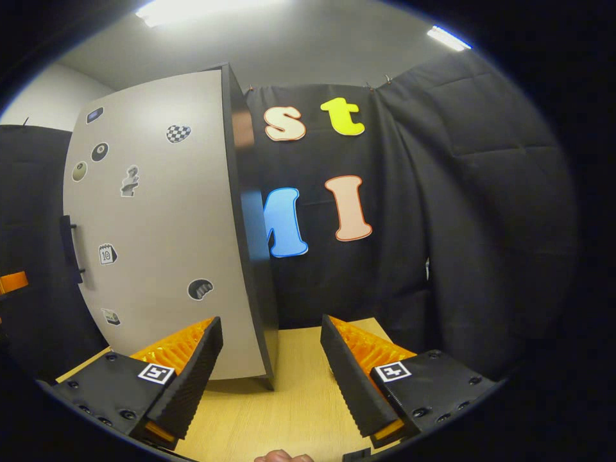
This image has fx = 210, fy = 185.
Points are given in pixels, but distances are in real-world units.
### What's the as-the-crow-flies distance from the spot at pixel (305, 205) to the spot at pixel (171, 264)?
About 64.7 centimeters apart.

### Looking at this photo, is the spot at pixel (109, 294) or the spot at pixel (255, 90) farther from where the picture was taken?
Farther: the spot at pixel (255, 90)

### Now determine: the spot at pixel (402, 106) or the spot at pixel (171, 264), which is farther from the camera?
Farther: the spot at pixel (402, 106)

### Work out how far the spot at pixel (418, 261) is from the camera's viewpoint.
About 83.2 centimeters from the camera.

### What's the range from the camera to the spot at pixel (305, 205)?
I'd estimate 85.7 centimeters.

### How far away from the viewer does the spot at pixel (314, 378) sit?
It's roughly 45.0 centimeters from the lens.

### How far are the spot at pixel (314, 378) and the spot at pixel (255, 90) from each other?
I'd say 141.5 centimeters.

